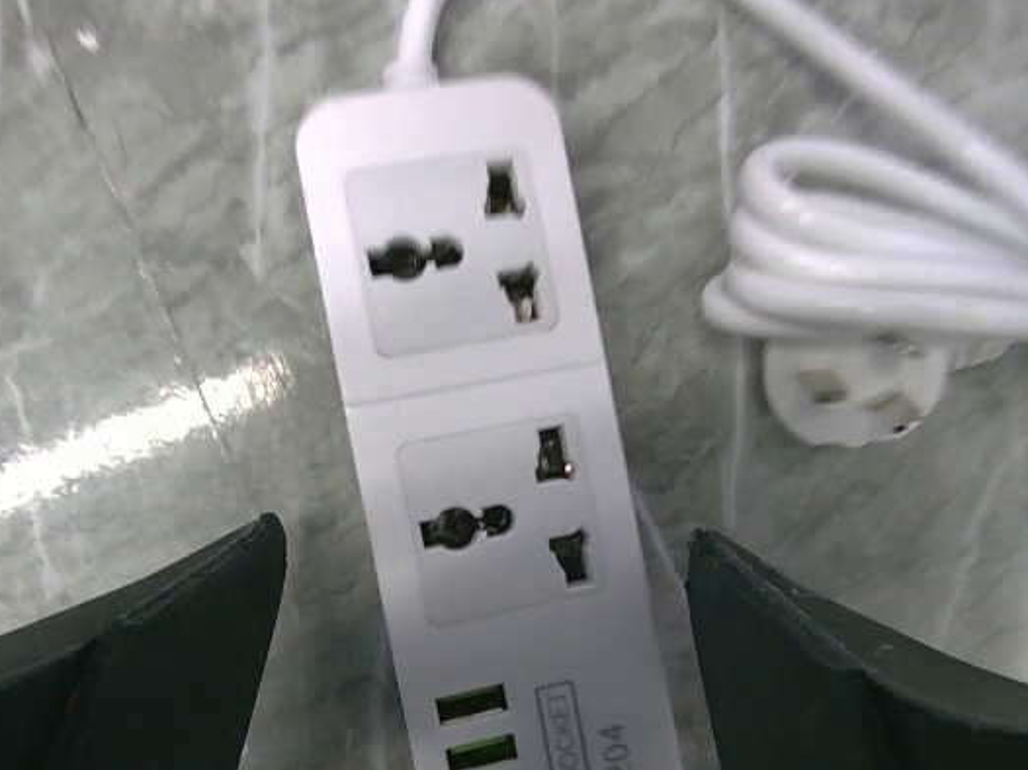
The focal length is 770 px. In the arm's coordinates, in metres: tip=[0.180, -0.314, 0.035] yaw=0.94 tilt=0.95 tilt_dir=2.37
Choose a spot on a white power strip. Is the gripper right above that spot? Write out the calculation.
White power strip: pixel (489, 487)
Where the gripper would land: (484, 543)
Offset right in the picture ≈ 0.000 m
Offset up in the picture ≈ 0.011 m
Picture right, in the arm's axes = (cos(yaw), sin(yaw)) = (cos(0.94), sin(0.94)) = (0.590, 0.808)
Picture up, in the arm's axes = (-sin(yaw), cos(yaw)) = (-0.808, 0.590)
Move = offset right × picture right + offset up × picture up = 0.000 × (0.590, 0.808) + 0.011 × (-0.808, 0.590) = (-0.009, 0.006) m
Target = tip + move = (0.180, -0.314) + (-0.009, 0.006) = (0.171, -0.308) m
Distance to move = √((-0.009)² + 0.006²) = 0.011 m
Lined up (within 0.02 m)? 0.011 < 0.02, so yes
